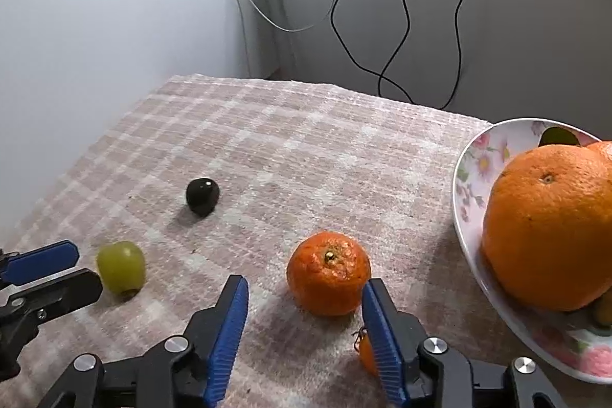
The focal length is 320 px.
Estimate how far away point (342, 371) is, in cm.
12.7
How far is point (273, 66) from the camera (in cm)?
62.3
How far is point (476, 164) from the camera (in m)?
0.159
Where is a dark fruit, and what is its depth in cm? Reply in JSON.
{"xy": [201, 193], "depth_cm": 20.1}
